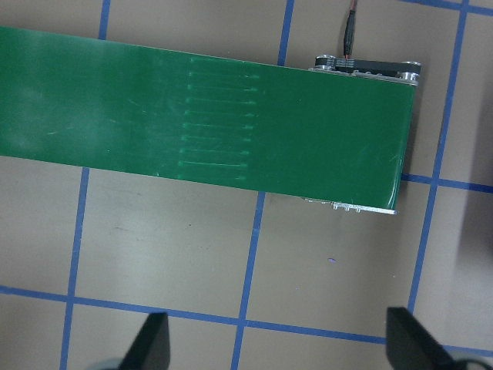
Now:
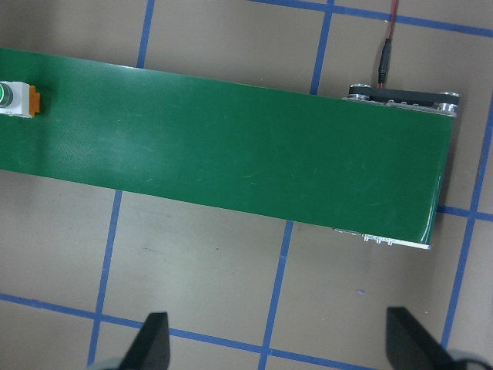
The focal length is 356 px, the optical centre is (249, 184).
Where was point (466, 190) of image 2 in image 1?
[428, 158]
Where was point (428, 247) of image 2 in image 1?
[394, 212]
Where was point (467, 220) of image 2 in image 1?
[430, 187]
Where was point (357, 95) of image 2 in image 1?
[323, 66]
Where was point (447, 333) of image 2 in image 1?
[414, 295]
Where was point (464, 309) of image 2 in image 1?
[428, 271]
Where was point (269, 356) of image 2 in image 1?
[245, 327]
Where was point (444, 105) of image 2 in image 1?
[407, 74]
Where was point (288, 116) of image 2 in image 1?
[256, 87]
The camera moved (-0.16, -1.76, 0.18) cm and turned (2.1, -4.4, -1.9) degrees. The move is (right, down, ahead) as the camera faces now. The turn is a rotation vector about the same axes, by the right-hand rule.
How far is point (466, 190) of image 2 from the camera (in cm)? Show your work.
Same point in image 1: (428, 158)
Lens distortion: small
Without the rotation = (428, 158) rotated by (-2.1, 4.4, 1.9) degrees = (464, 177)
Shift in y = 177 - 190 = -13 px
Pixels from centre = 177 - 184 = -7 px
Depth = (focal length * move down - pixels from centre * move ahead) / shift = (356 * (-1.76) - (-7) * 0.18) / (-13) = (-626.56 - (-1.26)) / (-13) = -625.3 / (-13) = 48.1 cm
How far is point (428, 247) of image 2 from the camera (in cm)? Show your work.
Same point in image 1: (394, 212)
Lens distortion: small
Without the rotation = (394, 212) rotated by (-2.1, 4.4, 1.9) degrees = (426, 232)
Shift in y = 232 - 247 = -15 px
Pixels from centre = 232 - 184 = 48 px
Depth = (focal length * move down - pixels from centre * move ahead) / shift = (356 * (-1.76) - 48 * 0.18) / (-15) = (-626.56 - 8.64) / (-15) = -635.2 / (-15) = 42.3 cm
